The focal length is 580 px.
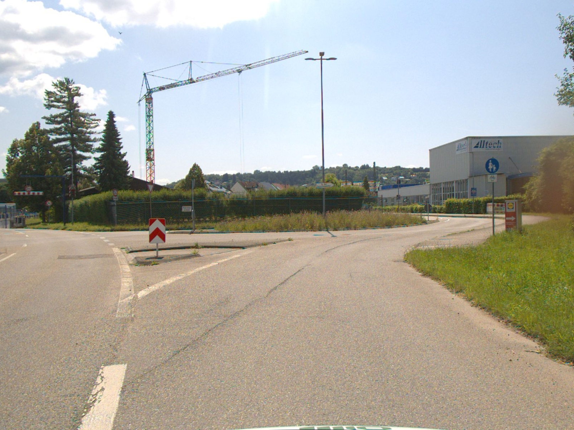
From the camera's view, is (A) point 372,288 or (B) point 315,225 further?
(B) point 315,225

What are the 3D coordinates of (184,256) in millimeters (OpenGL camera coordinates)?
(-3403, -1295, -19385)

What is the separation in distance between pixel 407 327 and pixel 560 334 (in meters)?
1.99

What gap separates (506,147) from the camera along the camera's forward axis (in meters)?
72.5

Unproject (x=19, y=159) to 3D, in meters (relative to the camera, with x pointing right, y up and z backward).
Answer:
(-34.51, 6.85, -76.68)

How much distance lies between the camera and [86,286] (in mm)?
12324

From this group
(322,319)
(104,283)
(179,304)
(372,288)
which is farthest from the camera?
(104,283)

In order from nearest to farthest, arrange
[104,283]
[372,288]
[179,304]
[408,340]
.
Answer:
[408,340], [179,304], [372,288], [104,283]

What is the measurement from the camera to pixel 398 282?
12457mm

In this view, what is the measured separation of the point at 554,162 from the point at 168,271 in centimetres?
4021

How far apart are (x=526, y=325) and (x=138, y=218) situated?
141 feet

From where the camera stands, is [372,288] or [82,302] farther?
[372,288]

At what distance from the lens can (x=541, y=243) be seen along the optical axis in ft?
62.6

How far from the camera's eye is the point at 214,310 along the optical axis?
29.7ft

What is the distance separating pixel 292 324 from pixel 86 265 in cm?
1195

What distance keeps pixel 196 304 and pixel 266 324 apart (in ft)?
7.01

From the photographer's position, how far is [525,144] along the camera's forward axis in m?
72.6

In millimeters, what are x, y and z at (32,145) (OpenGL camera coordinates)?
(-32922, 8609, -76717)

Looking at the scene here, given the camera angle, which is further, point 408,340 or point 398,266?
point 398,266

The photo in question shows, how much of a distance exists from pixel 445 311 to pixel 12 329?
6.16 metres

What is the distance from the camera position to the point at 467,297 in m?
10.2

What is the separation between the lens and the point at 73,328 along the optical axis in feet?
25.3

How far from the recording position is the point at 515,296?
8.88m
